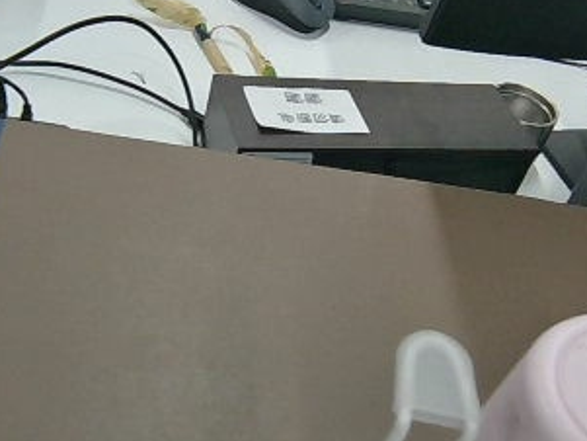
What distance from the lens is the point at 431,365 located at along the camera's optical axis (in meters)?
0.215

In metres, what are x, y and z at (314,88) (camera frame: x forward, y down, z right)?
(0.642, -0.094, 0.015)

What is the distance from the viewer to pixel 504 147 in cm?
64.5

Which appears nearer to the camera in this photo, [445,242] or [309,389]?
[309,389]

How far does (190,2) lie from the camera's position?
81.8 cm

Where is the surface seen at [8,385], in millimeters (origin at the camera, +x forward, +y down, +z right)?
(369, 67, -116)

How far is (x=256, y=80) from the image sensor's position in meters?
0.633

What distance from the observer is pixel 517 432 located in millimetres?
213

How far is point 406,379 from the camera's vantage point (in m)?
0.210

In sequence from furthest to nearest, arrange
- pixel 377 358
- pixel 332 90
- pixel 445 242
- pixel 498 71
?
pixel 498 71, pixel 332 90, pixel 445 242, pixel 377 358

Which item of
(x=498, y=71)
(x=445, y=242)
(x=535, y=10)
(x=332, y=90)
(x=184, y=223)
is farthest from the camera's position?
(x=498, y=71)

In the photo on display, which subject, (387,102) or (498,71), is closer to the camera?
(387,102)

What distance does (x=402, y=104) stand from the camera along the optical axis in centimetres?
65.4

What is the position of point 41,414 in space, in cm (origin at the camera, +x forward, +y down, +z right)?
(36.3, 7.8, -10.1)

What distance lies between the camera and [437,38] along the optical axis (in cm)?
58.2

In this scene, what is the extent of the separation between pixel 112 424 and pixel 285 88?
327 millimetres

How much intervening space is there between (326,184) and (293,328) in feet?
0.362

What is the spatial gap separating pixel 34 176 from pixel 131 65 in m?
0.286

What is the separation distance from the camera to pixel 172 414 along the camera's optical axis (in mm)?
377

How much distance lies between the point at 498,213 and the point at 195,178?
0.582 ft

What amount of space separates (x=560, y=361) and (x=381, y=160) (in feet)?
1.311

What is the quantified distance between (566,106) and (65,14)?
1.497 ft

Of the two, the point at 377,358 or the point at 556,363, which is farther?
the point at 377,358
